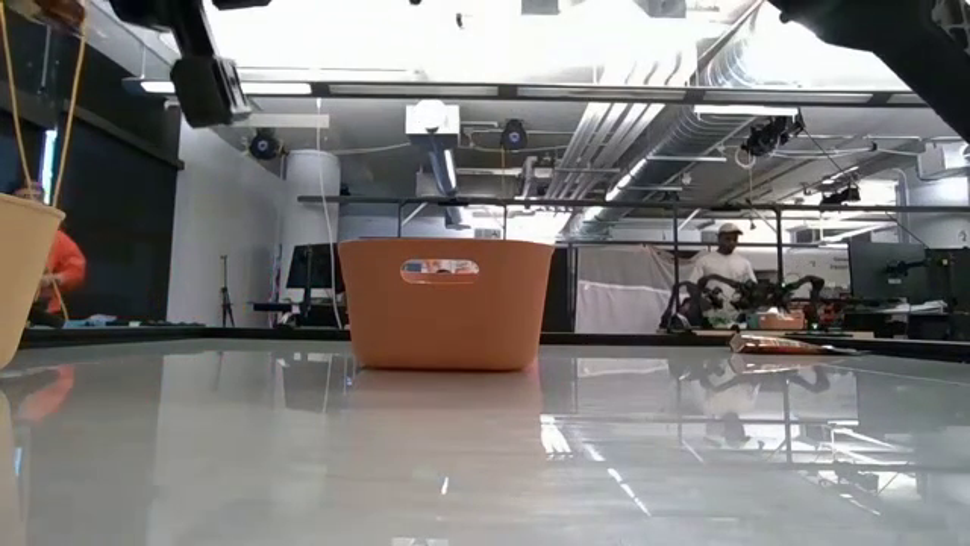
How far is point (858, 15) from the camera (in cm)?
33.1
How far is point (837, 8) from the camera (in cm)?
33.4
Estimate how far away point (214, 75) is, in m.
0.248
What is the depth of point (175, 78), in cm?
24.1
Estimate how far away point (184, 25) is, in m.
0.248
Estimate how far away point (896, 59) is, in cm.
34.6
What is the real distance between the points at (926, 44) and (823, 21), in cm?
6.3
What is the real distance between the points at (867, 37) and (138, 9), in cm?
44.6
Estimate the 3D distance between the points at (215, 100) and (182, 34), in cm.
3.5
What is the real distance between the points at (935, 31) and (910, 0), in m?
0.030
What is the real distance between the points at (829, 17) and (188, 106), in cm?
40.8
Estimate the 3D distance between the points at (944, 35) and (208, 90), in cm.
44.3
